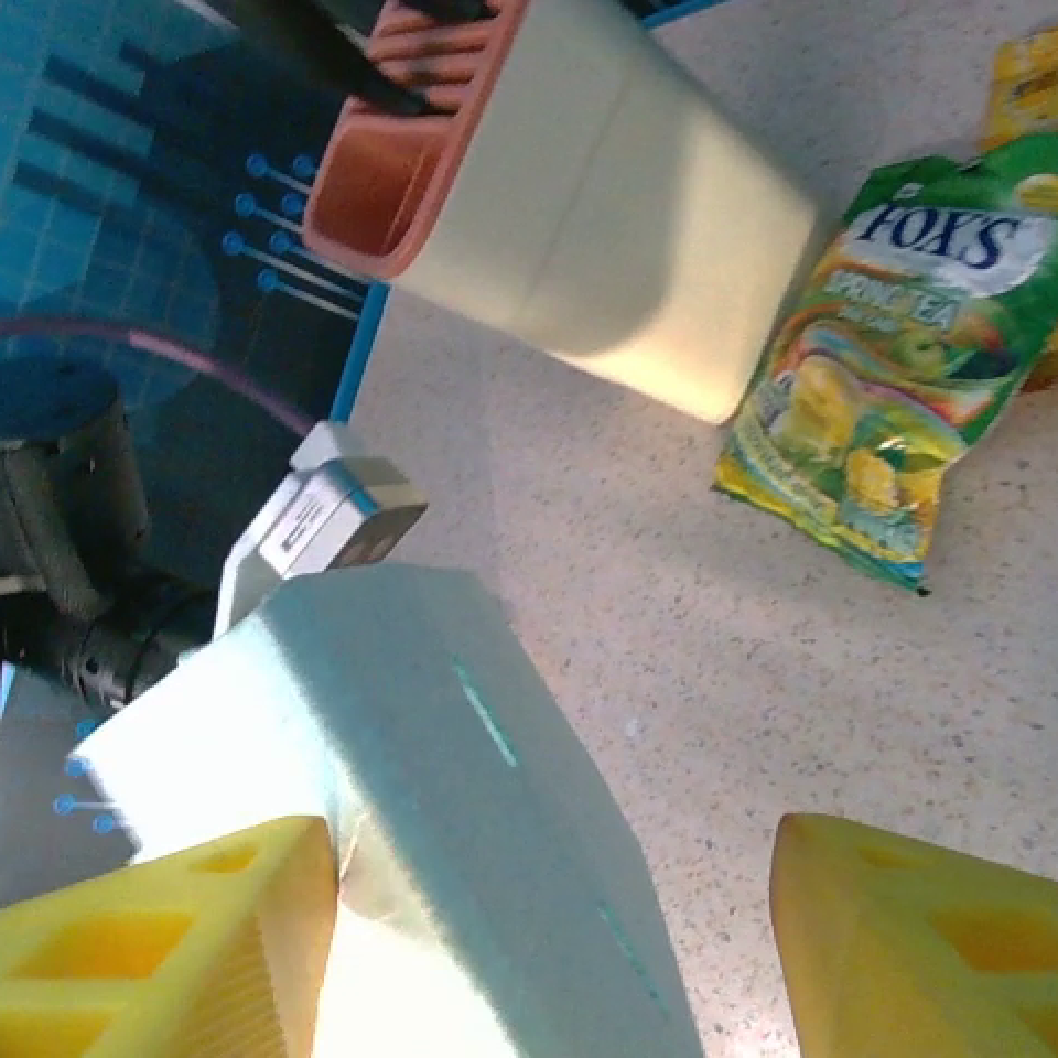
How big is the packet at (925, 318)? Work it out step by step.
Real size ≈ 16.5 cm
Opposite edges: (808, 533), (1026, 137)
Size in pixels = √((1026 − 808)² + (533 − 137)²) = 452 px
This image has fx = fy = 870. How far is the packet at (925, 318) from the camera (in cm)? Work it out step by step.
Distance = focal length × real size / size in pixels = 870 × 16.5 / 452 = 31.8 cm
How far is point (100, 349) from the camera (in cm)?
73.0
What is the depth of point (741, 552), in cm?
41.3
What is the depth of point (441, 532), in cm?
62.7
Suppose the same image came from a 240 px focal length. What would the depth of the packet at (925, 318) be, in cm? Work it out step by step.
Distance = focal length × real size / size in pixels = 240 × 16.5 / 452 = 8.8 cm
